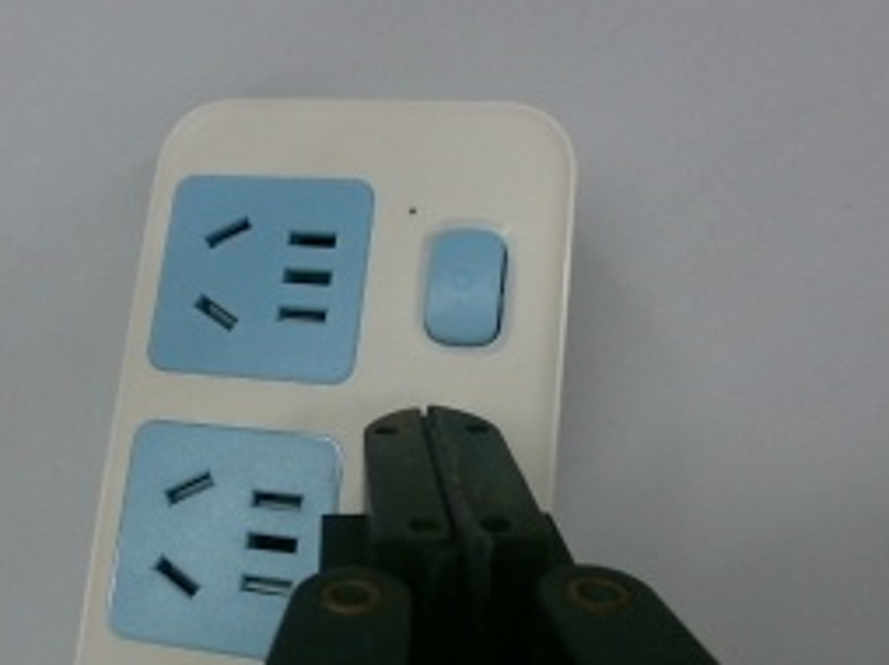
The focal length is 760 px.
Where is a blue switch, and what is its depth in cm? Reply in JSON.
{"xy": [463, 288], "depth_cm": 11.4}
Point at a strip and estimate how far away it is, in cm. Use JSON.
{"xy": [323, 390], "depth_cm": 11.6}
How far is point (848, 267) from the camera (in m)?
0.136
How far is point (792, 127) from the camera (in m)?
0.143
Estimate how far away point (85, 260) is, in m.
0.161
